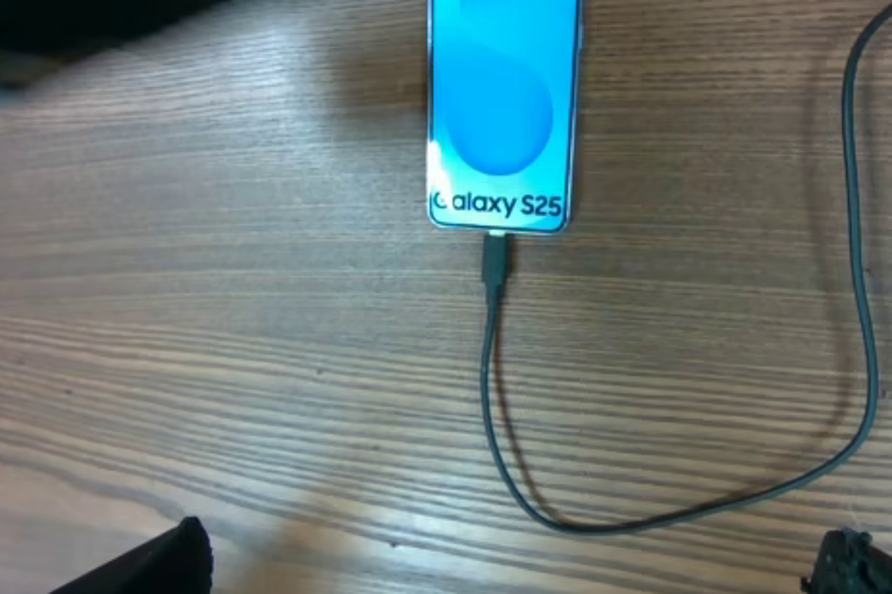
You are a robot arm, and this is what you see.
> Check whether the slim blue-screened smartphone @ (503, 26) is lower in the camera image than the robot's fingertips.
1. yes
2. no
2
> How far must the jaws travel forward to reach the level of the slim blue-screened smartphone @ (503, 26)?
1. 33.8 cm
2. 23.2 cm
2
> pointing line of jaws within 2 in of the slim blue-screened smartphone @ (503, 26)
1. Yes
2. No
2
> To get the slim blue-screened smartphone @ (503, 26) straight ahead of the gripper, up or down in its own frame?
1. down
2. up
2
